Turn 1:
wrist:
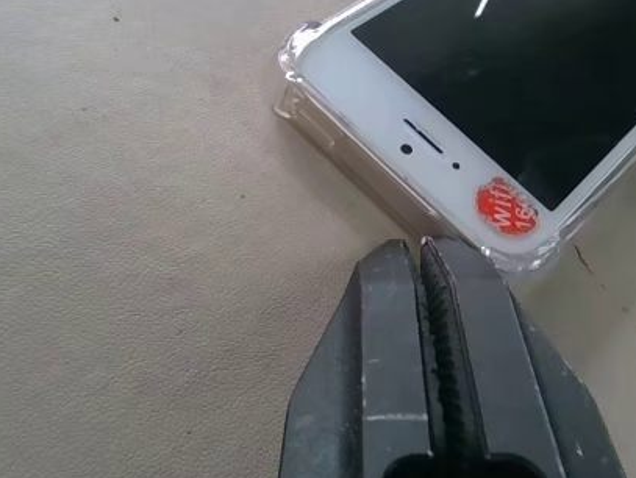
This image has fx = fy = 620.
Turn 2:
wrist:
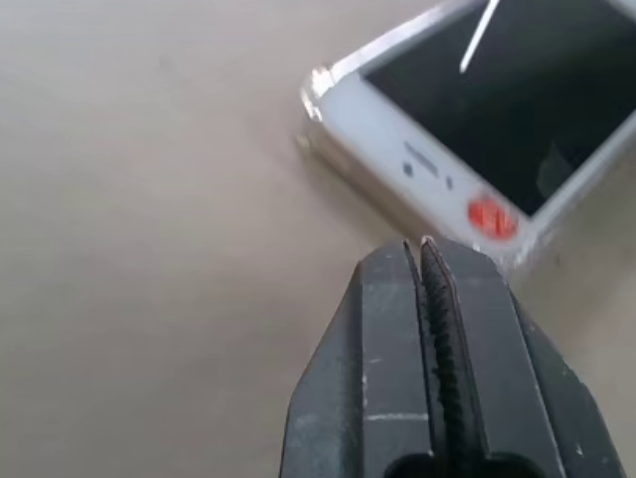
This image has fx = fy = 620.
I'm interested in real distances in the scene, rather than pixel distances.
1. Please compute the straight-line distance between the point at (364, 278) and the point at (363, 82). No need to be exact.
8 centimetres
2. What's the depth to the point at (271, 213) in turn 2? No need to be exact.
13 centimetres
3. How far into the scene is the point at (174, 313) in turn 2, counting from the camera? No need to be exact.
11 centimetres
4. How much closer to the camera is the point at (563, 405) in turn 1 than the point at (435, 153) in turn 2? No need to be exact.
8 centimetres
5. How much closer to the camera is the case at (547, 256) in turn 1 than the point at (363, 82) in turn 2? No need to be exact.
4 centimetres
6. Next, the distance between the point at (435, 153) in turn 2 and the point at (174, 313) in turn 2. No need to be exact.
7 centimetres
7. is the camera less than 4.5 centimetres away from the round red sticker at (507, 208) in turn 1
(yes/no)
No
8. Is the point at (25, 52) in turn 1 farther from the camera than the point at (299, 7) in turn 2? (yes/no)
No
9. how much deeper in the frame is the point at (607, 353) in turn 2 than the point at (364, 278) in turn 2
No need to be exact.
5 centimetres
